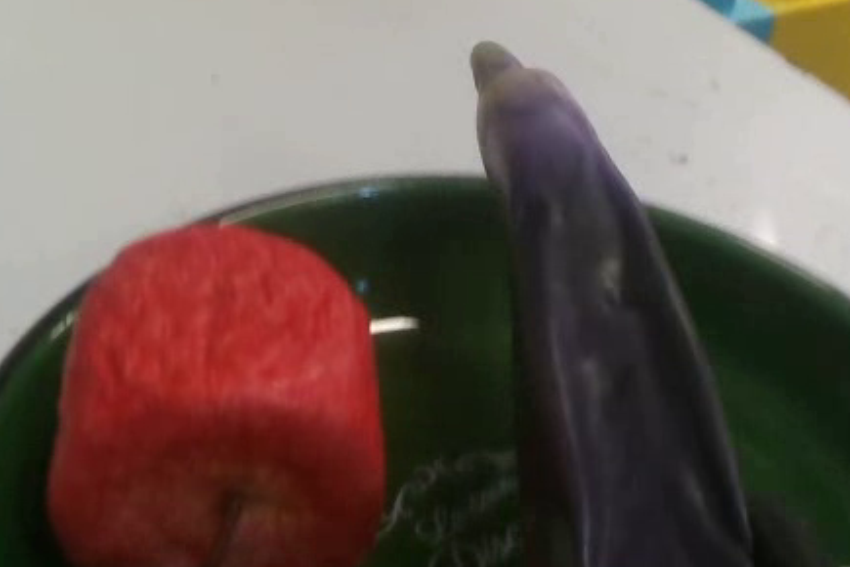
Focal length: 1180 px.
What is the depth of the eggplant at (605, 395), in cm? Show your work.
Real span ≈ 3.0 cm
Edge pixels: (517, 405), (713, 384)
Span in the image = sqrt((713 - 517)^2 + (405 - 384)^2) = 197 px
Depth = focal length * real span / span in the image = 1180 * 3.0 / 197 = 18.0 cm
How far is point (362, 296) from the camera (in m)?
0.319
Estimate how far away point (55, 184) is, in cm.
36.7
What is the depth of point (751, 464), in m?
0.289
